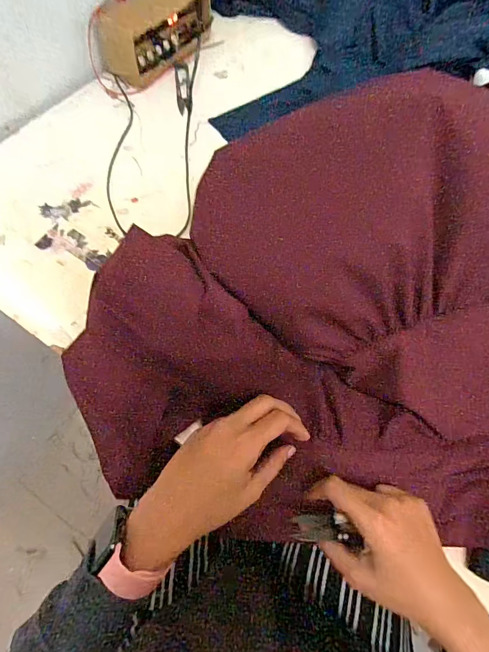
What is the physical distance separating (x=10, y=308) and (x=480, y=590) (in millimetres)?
545

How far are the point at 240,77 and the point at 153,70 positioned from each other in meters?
0.136

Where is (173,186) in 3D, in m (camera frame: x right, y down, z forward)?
(-0.096, -0.189, 0.516)

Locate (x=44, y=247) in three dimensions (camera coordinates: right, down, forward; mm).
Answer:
(-242, -95, 470)

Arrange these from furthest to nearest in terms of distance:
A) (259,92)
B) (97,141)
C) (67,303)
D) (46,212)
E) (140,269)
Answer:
1. (259,92)
2. (97,141)
3. (46,212)
4. (67,303)
5. (140,269)

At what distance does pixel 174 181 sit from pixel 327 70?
0.326 m

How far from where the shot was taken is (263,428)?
30.8cm

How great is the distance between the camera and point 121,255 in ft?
1.196

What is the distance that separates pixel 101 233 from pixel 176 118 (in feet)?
0.726

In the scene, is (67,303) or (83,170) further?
(83,170)

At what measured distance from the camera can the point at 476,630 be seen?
282mm

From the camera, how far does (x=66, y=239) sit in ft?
1.564

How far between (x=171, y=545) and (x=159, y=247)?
0.254 m

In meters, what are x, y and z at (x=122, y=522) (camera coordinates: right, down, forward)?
(-0.093, 0.150, 0.294)

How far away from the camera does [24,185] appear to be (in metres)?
0.503

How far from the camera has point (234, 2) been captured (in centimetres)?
65.7

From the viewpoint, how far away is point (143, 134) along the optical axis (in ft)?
1.802

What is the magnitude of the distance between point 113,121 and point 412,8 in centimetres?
54.2

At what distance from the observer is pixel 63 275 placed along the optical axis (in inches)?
17.97

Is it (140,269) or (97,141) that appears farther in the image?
(97,141)

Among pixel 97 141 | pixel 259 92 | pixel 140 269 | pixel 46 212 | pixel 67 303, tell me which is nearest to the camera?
pixel 140 269

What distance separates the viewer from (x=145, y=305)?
0.377 m

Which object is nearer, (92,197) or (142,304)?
(142,304)
